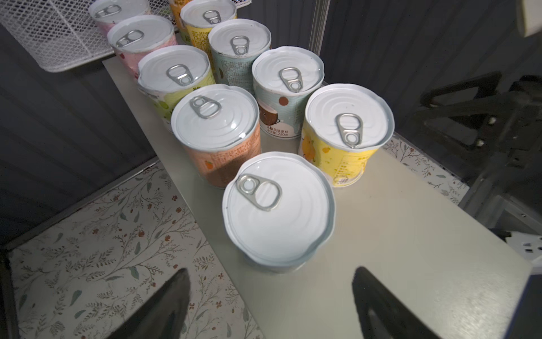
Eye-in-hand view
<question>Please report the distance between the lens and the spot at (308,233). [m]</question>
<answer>0.117 m</answer>
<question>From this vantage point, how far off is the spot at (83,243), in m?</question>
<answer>0.504 m</answer>
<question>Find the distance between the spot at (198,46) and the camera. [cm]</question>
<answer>26.1 cm</answer>
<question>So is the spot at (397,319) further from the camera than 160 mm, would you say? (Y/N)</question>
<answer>N</answer>
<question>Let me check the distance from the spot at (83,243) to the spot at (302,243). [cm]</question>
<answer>66.4 cm</answer>
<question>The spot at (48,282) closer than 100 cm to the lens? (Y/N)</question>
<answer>Y</answer>
